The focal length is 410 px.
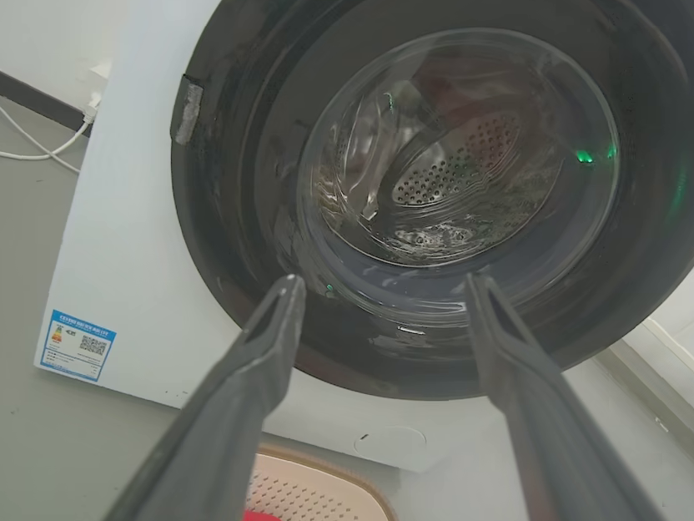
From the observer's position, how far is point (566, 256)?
16.57 inches

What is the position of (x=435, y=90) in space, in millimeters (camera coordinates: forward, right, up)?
(371, 81, 157)

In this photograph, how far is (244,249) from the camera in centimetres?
40.5

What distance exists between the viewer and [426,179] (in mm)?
442

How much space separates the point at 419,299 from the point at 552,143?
22.7 centimetres

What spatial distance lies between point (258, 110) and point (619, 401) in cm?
164.8

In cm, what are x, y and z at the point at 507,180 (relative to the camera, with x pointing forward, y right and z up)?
(43.3, 17.6, 8.8)

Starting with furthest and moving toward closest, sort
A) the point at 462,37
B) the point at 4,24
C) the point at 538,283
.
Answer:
1. the point at 4,24
2. the point at 538,283
3. the point at 462,37

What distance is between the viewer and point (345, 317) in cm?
46.5

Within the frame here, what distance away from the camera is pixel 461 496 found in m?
0.742

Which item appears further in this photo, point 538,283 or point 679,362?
point 679,362

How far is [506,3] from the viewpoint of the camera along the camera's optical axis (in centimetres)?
28.7

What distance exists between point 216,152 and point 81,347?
333mm

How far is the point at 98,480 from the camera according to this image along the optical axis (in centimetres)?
50.8

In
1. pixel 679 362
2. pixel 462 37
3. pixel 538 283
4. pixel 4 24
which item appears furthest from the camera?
pixel 679 362

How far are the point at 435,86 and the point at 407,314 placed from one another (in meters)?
0.252

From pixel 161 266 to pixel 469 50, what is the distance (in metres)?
0.364

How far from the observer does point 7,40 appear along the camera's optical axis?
872mm

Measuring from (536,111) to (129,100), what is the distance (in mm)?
356

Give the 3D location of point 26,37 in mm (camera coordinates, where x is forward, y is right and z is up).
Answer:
(869, -650, 452)

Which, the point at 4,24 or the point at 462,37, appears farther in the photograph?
the point at 4,24

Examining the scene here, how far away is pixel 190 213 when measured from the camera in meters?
0.373
